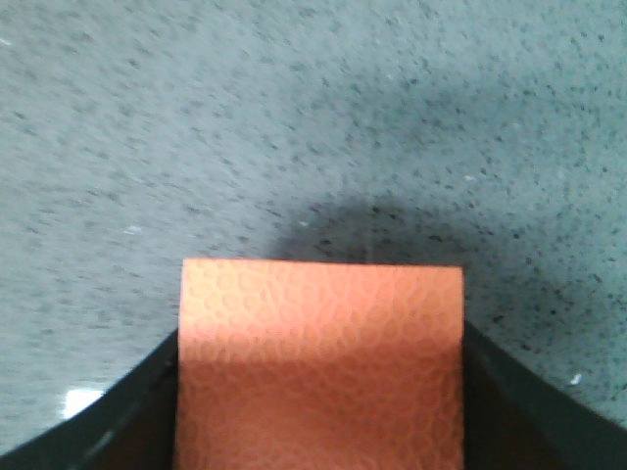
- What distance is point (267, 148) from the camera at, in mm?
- About 193 mm
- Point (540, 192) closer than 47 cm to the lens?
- Yep
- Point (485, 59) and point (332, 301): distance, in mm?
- About 143 mm
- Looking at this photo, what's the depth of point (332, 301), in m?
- About 0.099 m
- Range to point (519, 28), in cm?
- About 19.7 cm
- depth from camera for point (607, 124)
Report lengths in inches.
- About 7.6 in
